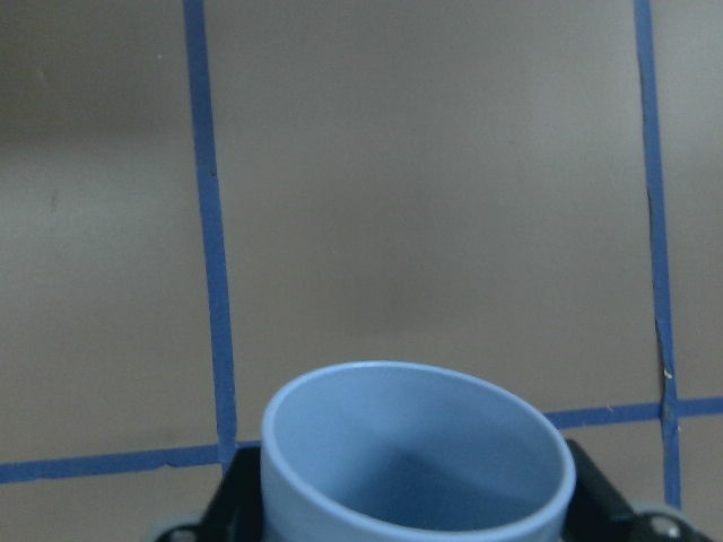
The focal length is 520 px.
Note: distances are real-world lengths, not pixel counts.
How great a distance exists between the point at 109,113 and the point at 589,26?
0.254m

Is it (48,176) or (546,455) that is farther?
(48,176)

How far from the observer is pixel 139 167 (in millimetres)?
257

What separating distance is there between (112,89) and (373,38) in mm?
132

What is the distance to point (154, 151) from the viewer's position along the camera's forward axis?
257mm

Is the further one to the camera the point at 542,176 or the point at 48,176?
the point at 542,176

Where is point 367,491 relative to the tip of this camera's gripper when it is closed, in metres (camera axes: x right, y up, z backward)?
(-0.011, -0.010, -0.001)

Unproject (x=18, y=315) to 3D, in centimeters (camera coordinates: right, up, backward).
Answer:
(-16.5, -2.0, -25.1)

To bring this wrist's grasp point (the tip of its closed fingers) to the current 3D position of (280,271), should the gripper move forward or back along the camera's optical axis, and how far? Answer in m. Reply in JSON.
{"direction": "forward", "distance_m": 0.105}

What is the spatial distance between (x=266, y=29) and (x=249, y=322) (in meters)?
0.147

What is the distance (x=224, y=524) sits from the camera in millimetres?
112

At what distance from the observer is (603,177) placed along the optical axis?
286 mm

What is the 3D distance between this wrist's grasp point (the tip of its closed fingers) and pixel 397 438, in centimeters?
0.7

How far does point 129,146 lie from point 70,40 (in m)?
0.058

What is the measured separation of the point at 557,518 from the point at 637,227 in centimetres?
21.0

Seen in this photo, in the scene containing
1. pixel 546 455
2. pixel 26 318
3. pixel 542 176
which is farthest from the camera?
pixel 542 176

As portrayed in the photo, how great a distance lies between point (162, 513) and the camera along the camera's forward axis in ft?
0.851

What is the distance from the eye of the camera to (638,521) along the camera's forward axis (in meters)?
0.106

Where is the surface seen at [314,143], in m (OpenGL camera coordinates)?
(-0.025, 0.066, -0.267)

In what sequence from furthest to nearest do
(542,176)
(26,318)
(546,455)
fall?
(542,176), (26,318), (546,455)

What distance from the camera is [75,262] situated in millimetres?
254

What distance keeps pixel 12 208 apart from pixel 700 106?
0.364m

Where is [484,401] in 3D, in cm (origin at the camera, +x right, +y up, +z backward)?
(3.7, -3.9, -15.8)

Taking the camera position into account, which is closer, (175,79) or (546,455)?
(546,455)

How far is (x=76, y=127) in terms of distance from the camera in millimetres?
253

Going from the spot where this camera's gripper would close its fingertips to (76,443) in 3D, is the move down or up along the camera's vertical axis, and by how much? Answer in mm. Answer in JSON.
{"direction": "down", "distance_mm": 25}

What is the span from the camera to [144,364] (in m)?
0.258
